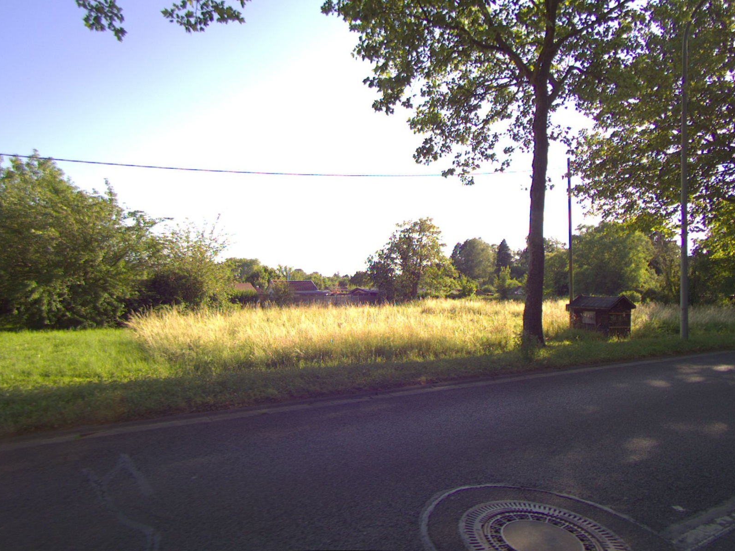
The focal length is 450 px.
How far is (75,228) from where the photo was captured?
953 inches

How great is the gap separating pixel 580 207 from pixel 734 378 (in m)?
17.5

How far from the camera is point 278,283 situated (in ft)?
146

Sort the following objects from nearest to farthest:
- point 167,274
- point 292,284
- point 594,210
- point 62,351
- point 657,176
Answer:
point 62,351 < point 657,176 < point 594,210 < point 167,274 < point 292,284

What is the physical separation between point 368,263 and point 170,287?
28378mm

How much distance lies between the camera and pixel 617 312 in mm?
25052

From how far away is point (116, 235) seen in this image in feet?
85.1

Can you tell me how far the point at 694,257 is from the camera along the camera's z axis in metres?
45.4

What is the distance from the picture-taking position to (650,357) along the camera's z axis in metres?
9.49

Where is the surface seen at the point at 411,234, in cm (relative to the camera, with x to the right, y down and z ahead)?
(605, -545, 6315)

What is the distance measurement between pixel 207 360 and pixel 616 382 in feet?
36.5

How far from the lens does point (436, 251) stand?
197 ft

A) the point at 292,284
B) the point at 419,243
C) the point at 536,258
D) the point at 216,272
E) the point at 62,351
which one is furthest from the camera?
the point at 419,243

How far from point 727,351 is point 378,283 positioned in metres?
44.9

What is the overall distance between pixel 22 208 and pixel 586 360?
3260cm

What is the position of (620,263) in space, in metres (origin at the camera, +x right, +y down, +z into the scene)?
(40.79, -1.88, 75.29)

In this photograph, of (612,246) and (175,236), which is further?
(612,246)

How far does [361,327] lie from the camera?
17.2 meters

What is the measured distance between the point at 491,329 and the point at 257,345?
33.5ft

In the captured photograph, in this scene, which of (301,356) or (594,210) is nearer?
(301,356)

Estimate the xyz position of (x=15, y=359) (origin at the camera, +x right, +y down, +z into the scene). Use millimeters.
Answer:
(-10383, 2392, 12823)

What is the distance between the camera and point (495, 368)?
7648mm
